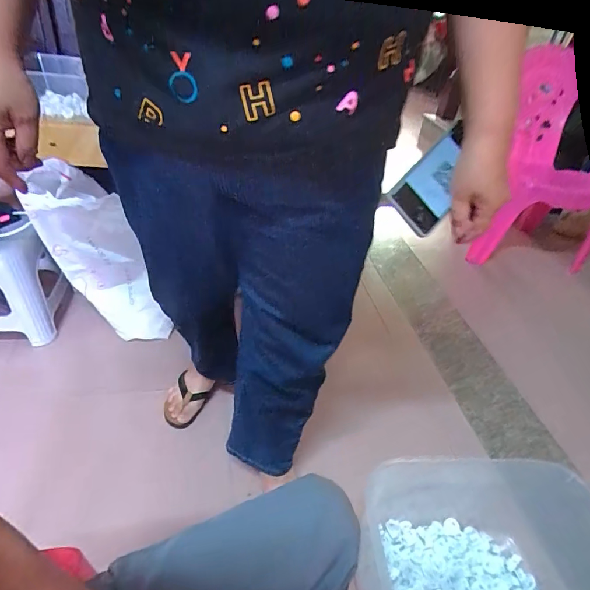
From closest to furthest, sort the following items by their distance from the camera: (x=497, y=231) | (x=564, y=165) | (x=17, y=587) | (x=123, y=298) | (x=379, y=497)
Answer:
(x=17, y=587)
(x=379, y=497)
(x=123, y=298)
(x=497, y=231)
(x=564, y=165)

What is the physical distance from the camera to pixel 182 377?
3.605 feet

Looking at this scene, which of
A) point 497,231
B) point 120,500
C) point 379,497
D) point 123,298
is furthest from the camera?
point 497,231

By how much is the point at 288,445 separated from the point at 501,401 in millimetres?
738

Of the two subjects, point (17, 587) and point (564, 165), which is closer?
point (17, 587)

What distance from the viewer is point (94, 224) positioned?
3.100 feet

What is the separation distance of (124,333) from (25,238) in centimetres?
37.4

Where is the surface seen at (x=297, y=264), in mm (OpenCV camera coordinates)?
(4, -46, 598)

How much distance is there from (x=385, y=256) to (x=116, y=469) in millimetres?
1320

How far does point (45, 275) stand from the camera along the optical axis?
132.3 cm

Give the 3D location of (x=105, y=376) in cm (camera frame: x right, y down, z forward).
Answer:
(-56.2, 24.2, 119.4)

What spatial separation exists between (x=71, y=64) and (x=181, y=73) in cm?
118.8

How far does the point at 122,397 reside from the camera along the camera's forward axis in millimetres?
1147

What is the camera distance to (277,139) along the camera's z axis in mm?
430

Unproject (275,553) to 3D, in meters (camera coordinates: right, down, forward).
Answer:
(-0.021, 0.274, 0.426)

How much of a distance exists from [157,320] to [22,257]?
40.0cm

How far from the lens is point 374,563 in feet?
2.684

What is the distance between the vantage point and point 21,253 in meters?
1.116

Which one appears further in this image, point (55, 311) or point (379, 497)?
point (55, 311)

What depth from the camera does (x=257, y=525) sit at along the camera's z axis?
44.8 cm

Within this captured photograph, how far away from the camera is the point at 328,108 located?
1.358 ft

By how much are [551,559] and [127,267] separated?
1280 mm

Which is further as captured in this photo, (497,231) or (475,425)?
(497,231)
